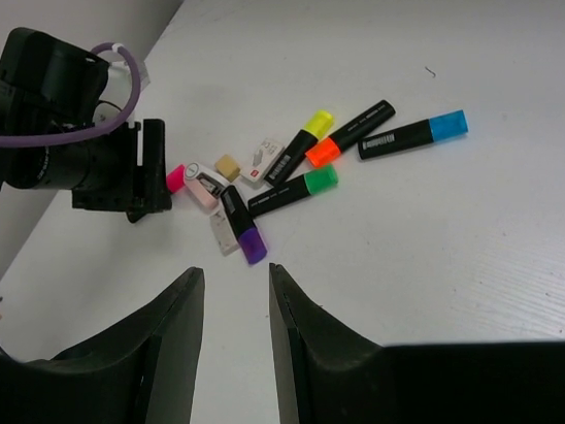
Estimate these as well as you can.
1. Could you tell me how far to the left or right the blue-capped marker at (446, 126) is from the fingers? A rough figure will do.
right: 0.20 m
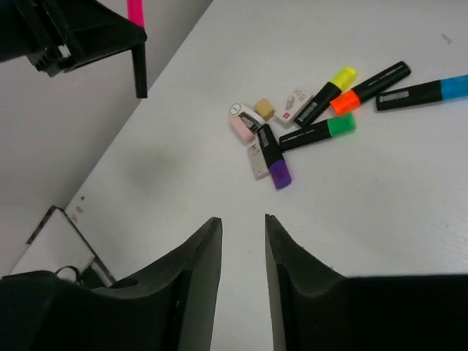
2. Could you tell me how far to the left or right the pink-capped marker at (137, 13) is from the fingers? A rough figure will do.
left: 0.11 m
